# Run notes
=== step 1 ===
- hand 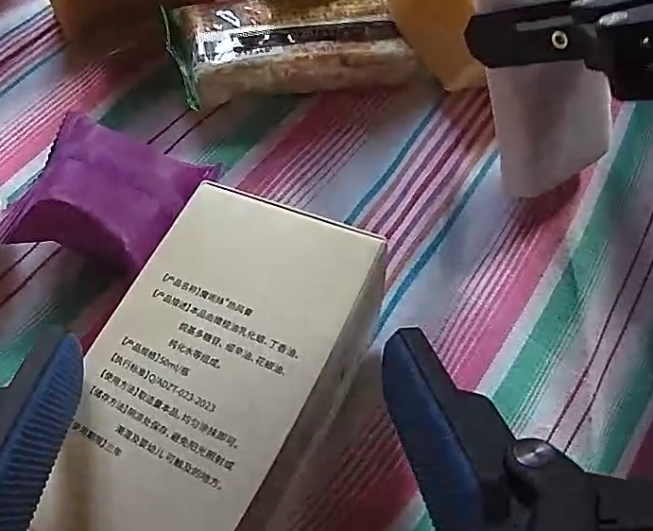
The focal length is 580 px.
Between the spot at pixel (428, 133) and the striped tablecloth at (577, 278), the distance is 81 millimetres.
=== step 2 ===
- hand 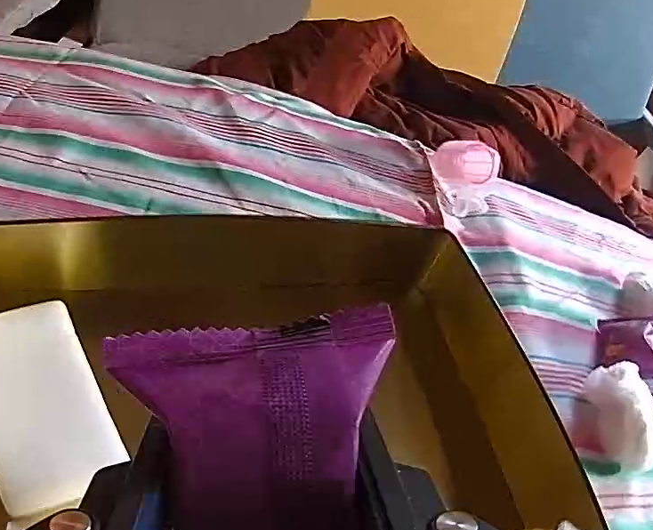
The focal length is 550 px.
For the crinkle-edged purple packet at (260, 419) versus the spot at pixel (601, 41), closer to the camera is the crinkle-edged purple packet at (260, 419).
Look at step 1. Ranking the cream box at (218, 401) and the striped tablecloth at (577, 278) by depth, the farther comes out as the striped tablecloth.
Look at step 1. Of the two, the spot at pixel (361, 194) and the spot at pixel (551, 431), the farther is the spot at pixel (361, 194).
